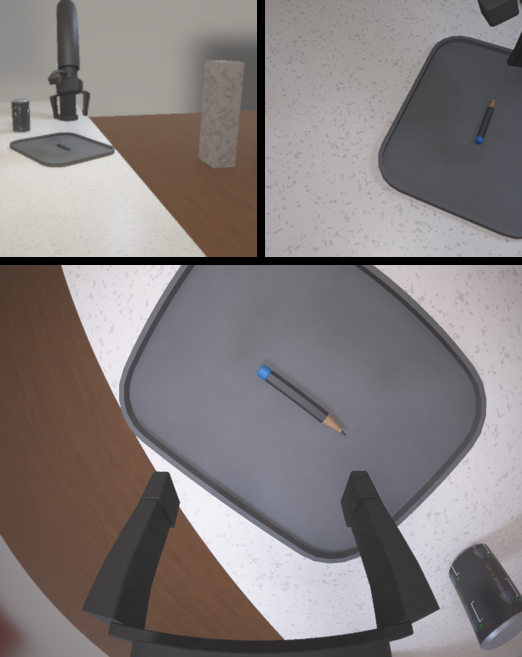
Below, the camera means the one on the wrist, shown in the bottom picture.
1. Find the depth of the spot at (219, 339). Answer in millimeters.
195 mm
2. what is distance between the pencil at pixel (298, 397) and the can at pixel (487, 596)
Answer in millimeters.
279 mm
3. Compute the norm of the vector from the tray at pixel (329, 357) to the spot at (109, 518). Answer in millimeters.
1724 mm
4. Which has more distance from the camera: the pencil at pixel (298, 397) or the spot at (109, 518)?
The spot at (109, 518)
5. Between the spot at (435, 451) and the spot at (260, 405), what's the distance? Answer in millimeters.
166 mm
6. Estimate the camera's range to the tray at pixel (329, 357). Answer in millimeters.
187 mm
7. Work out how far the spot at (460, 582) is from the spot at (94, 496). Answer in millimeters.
1796 mm
